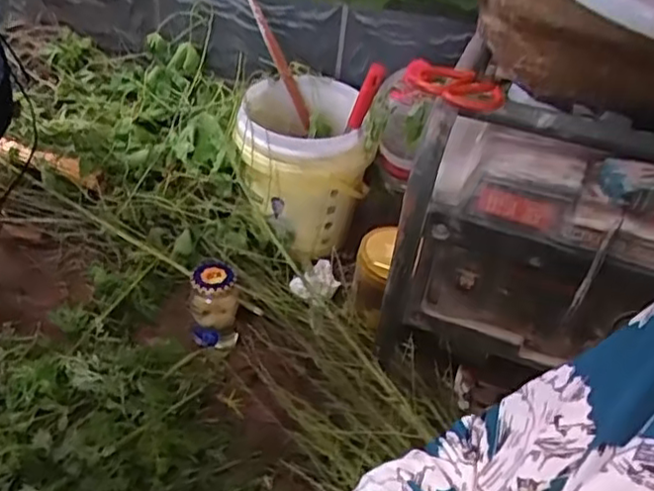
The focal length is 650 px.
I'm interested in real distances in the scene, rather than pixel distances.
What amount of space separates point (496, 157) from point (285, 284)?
1.684 feet

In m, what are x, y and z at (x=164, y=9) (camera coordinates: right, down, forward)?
(-0.326, -0.474, 1.297)

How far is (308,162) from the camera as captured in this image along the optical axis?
1.149 m

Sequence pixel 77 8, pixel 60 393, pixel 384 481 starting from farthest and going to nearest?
pixel 77 8 > pixel 60 393 > pixel 384 481

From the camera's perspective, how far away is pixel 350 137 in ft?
3.814

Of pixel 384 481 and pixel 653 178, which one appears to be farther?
pixel 653 178

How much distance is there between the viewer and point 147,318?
1152mm

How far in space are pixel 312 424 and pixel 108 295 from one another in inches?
17.37

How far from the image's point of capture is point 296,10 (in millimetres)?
1297

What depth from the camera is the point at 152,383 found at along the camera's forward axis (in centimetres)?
96.8

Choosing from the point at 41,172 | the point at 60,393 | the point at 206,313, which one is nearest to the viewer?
the point at 60,393

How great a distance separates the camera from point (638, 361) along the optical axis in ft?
0.876

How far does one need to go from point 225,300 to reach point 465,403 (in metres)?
0.435

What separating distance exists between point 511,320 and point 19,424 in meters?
0.688

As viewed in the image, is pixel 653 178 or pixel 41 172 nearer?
pixel 653 178

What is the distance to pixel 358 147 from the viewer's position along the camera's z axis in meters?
1.165

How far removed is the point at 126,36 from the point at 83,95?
0.505ft

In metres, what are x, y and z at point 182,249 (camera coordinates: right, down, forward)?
(-0.274, 0.008, 1.228)

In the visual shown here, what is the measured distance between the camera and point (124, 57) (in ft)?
4.546

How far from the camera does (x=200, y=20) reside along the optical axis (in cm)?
127.7

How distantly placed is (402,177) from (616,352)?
1118mm

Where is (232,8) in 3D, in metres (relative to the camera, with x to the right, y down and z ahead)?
(-0.188, -0.468, 1.283)

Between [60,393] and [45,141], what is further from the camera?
[45,141]
